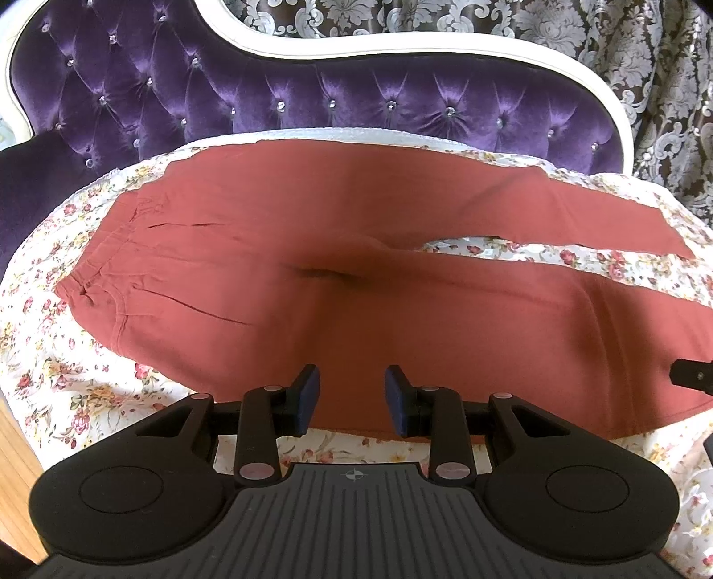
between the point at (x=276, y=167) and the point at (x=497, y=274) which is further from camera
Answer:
The more distant is the point at (x=276, y=167).
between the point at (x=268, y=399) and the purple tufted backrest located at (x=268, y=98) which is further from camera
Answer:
The more distant is the purple tufted backrest located at (x=268, y=98).
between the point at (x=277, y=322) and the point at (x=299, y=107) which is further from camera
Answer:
The more distant is the point at (x=299, y=107).
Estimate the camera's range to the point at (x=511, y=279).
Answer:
Looks like 29.6 cm.
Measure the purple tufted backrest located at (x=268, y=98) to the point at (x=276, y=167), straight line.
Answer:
It comes to 22.5 cm.
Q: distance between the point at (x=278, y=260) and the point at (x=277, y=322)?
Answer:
Around 6.7 cm.
